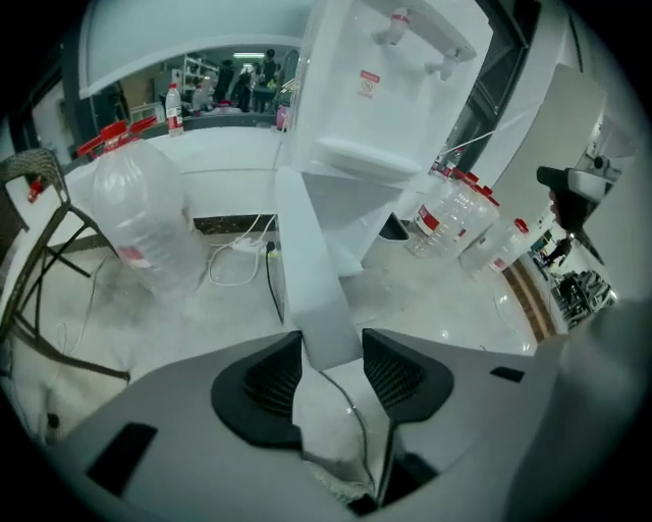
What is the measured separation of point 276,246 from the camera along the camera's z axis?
618mm

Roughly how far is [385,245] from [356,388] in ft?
2.285

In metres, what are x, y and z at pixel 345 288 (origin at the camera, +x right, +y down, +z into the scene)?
(0.069, 0.118, 0.608)

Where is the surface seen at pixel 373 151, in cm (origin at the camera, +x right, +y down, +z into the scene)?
(8.8, -21.2, 26.1)

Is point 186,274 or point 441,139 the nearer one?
point 441,139

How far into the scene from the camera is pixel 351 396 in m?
0.384

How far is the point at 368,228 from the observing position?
509 millimetres

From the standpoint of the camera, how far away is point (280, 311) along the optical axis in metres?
0.493

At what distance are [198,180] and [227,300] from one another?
0.477m

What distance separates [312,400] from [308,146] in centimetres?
63.0

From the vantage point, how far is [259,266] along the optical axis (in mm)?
577

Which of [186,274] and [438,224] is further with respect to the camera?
[438,224]

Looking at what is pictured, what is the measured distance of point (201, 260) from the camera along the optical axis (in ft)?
1.622

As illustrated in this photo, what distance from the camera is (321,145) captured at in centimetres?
23.2

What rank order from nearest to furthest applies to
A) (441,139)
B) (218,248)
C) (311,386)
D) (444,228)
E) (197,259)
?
(441,139) < (311,386) < (197,259) < (218,248) < (444,228)

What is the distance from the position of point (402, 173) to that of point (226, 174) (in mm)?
591

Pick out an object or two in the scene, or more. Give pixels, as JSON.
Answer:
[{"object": "black cable", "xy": [273, 291]}]

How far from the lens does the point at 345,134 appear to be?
235 mm
